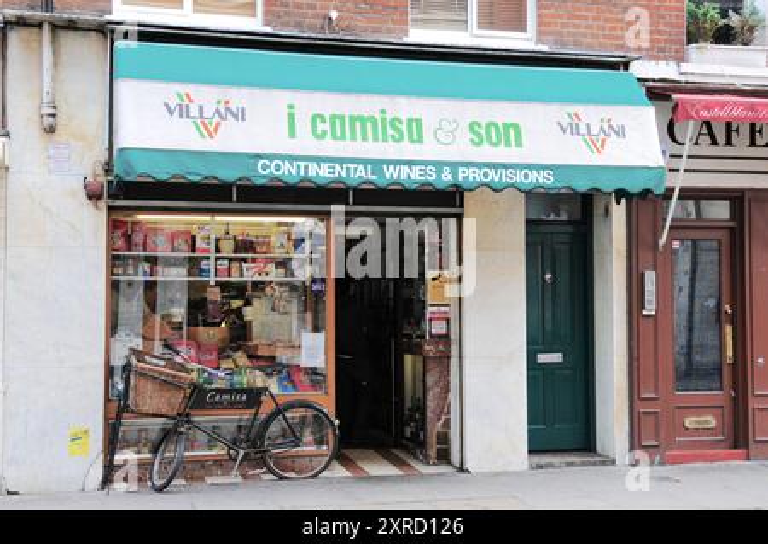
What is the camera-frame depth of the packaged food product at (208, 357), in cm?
903.9
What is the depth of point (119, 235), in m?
8.71
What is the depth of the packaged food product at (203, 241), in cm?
896.9
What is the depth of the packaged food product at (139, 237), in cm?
878.1
